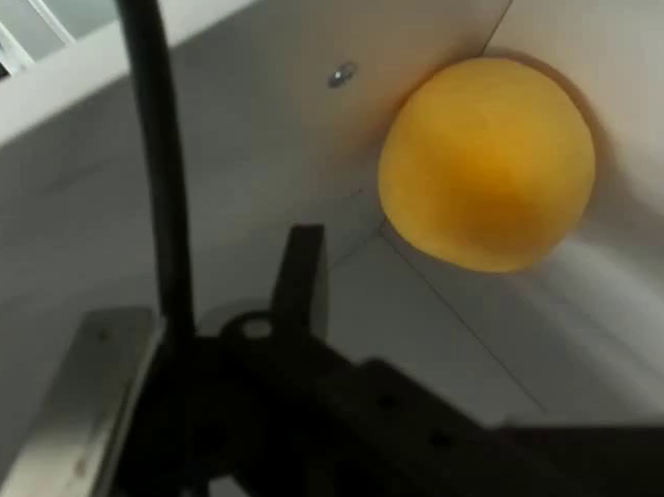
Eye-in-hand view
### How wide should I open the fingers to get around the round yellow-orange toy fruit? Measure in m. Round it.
0.07 meters

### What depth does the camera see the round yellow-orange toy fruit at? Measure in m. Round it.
0.22 meters

